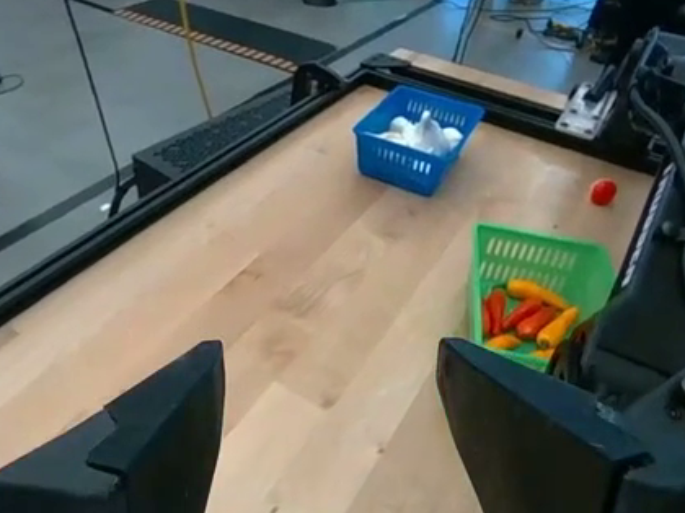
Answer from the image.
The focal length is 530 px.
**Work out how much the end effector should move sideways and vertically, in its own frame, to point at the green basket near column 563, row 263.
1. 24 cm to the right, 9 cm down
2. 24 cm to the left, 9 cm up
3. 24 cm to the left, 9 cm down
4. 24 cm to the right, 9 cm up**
1

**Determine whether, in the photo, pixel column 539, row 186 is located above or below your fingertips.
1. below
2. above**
2

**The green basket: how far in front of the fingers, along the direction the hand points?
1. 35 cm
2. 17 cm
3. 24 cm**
1

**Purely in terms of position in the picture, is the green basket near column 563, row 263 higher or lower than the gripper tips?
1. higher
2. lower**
1

